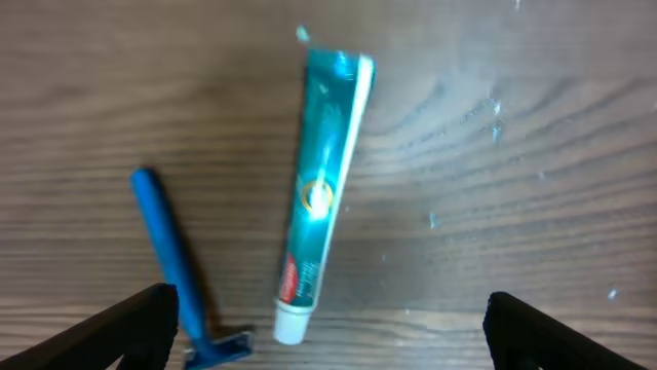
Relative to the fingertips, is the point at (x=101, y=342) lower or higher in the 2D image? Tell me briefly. In the 2D image, the point at (x=101, y=342) appears lower than the fingertips.
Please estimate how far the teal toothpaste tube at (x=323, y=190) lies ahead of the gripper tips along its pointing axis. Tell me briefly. About 7.3cm.
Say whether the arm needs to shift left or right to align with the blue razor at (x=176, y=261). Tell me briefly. Left, that's it.
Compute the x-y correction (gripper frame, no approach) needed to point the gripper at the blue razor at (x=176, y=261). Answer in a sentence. Move the gripper 7.9cm left and 3.8cm down.
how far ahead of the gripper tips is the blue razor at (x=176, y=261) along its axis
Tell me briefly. 6.6cm along the approach axis.
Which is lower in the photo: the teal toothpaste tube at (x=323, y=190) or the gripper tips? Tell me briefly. The gripper tips are lower in the photo.
